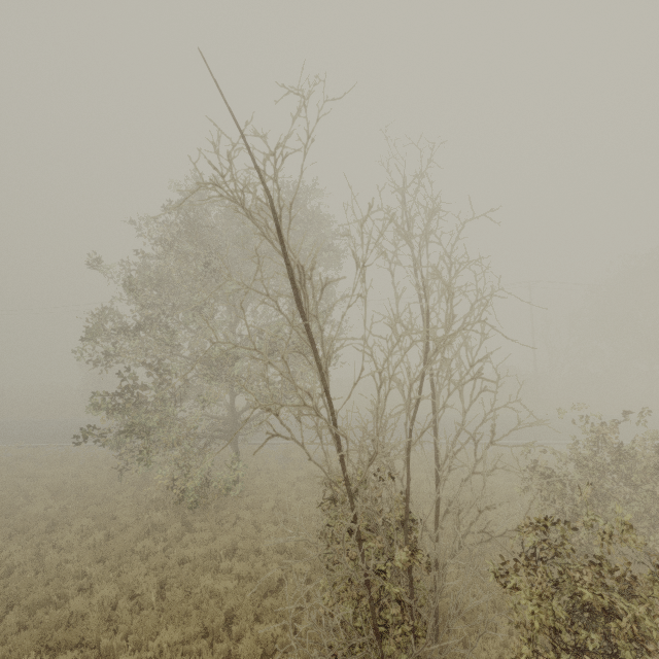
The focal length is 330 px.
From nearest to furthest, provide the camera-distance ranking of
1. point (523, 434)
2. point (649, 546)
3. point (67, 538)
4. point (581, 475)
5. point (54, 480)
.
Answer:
point (649, 546)
point (581, 475)
point (67, 538)
point (54, 480)
point (523, 434)

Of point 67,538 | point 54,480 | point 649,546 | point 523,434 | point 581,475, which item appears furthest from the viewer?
point 523,434

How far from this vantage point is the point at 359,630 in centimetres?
584

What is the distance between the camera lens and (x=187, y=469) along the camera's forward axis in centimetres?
1248

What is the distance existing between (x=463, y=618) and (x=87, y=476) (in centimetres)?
1740

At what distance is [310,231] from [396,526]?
470 inches

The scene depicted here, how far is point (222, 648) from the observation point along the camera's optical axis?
7.42m

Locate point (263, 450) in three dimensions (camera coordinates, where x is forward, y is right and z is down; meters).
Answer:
(20.52, -4.14, 7.53)

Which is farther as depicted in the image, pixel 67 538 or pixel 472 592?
pixel 67 538

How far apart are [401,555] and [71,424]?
31077 mm

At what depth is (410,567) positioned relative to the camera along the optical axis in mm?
5996

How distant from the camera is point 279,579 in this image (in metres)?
9.79

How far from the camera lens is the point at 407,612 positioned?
6.22 metres

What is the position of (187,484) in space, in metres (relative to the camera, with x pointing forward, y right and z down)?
(10.79, -4.64, 5.07)

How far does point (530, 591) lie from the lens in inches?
169

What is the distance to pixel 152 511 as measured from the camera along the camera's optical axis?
12.6 metres

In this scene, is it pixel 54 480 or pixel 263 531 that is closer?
pixel 263 531
